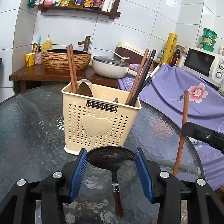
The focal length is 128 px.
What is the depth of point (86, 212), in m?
0.18
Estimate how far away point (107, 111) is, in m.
0.22
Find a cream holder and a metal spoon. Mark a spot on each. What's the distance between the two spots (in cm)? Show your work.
Cream holder: pixel (100, 121), depth ~ 23.2 cm
Metal spoon: pixel (111, 157), depth ~ 11.4 cm
Gap across the image ~ 3.5 cm
Depth gap = 23.2 - 11.4 = 11.8 cm
Distance = sqrt(gap across the image**2 + depth gap**2) = sqrt(3.5**2 + 11.8**2) = 12.3 cm
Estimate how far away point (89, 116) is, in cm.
22.8
